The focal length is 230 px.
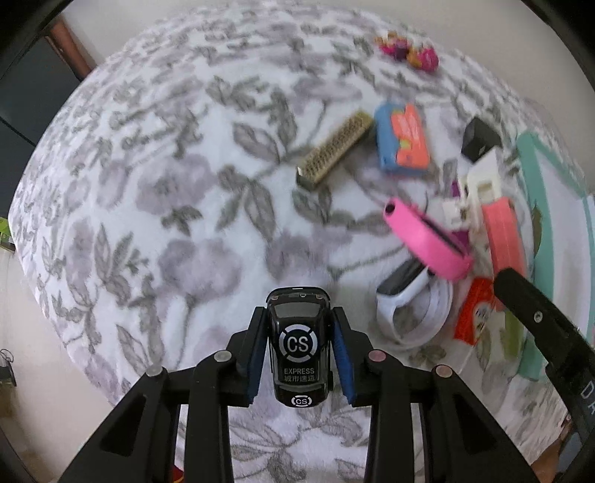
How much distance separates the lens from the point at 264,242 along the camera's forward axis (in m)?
0.153

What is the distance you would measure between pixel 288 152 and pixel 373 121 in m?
0.073

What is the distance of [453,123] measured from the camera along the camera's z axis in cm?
17.2

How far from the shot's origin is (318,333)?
0.099 meters

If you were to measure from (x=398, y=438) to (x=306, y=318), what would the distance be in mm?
66

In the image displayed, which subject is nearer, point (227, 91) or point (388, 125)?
point (388, 125)

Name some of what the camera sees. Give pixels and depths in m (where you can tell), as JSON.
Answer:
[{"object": "small blue-orange toy", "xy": [402, 143], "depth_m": 0.145}, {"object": "pink band", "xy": [428, 238]}, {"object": "brass harmonica", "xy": [335, 152], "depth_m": 0.143}, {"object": "white smartwatch", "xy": [413, 301]}, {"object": "black toy car", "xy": [299, 349], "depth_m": 0.098}]

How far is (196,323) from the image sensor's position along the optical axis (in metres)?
0.143

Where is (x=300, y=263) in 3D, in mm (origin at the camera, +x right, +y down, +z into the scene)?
(2, 5, 150)

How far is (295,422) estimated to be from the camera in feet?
0.424

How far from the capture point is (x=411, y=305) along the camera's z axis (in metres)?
0.143

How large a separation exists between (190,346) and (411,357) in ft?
0.514

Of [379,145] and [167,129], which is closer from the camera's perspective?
[379,145]

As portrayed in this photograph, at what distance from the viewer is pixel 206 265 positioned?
0.151 meters

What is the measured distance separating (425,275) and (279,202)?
0.107m

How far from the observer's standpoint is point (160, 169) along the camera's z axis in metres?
0.167

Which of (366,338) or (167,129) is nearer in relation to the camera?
(366,338)

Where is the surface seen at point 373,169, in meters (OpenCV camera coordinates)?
(0.059, -0.066, 0.162)
